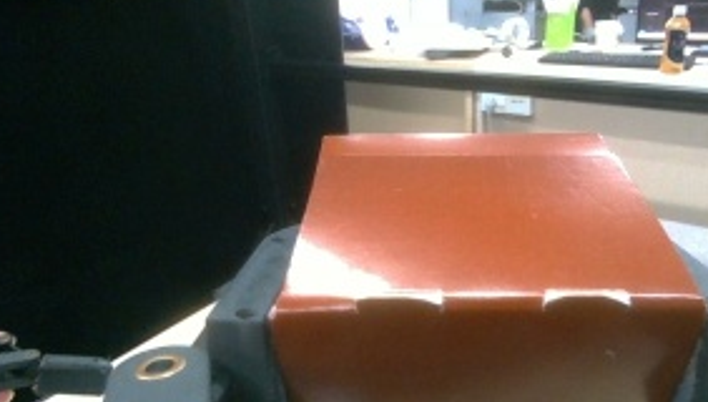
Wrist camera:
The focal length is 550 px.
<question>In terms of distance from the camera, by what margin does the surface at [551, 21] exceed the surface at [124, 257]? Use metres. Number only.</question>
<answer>0.398</answer>
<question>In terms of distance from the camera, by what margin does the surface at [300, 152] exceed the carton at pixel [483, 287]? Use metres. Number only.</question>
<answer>1.544</answer>
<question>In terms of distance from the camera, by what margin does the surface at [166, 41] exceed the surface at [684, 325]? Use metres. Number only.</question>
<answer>1.355</answer>
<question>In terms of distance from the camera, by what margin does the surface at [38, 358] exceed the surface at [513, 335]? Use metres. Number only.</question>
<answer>0.278</answer>
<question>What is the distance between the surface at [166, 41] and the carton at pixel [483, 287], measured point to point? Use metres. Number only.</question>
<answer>1.488</answer>
